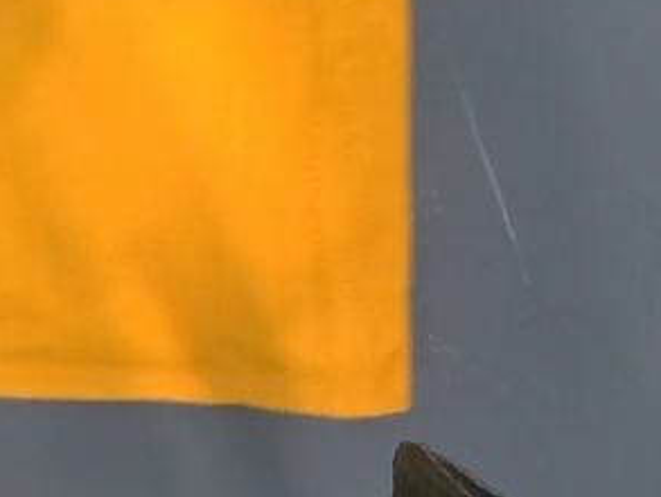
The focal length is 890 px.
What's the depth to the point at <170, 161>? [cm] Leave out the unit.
20
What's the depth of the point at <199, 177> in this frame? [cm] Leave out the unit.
20
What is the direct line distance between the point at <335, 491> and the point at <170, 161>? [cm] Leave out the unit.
9
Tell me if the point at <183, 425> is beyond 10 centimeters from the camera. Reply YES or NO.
YES
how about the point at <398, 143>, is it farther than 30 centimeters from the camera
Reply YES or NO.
NO
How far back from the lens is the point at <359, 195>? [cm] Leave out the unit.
21
